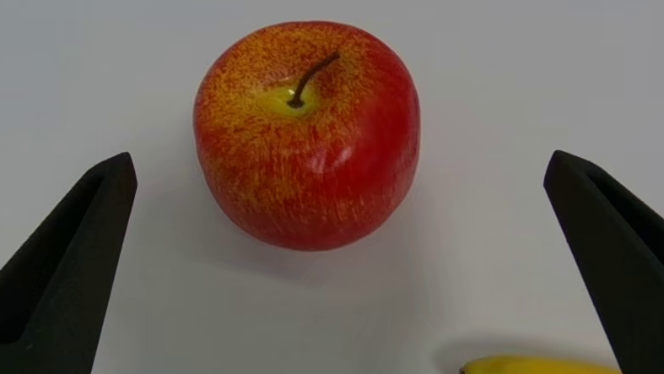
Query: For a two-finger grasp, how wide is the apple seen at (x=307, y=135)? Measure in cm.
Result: 7.5 centimeters
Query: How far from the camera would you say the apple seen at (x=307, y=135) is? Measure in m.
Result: 0.168 meters
